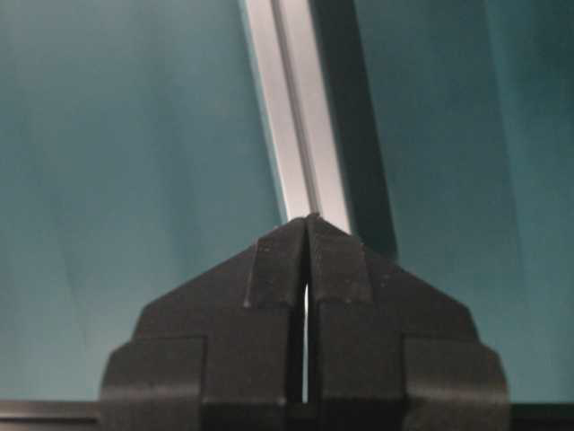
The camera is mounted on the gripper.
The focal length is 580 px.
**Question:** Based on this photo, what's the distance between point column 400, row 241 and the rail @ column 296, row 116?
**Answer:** 0.100 meters.

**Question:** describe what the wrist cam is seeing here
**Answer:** A dark, stepped gripper with its two halves nearly together points up from the bottom of the frame. Beyond it is a teal surface with a pale grooved strip running up to the top edge, with a dark shadow along its right side. A dark horizontal bar crosses the bottom of the view.

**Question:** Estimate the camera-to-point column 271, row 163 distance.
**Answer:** 0.335 meters.

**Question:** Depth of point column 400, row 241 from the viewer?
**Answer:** 0.334 meters.

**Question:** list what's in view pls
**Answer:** dark gripper jaws, pale grooved strip, teal surface, dark horizontal bar

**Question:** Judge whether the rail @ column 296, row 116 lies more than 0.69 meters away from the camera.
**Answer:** No.

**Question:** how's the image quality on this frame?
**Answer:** soft and a bit blurry

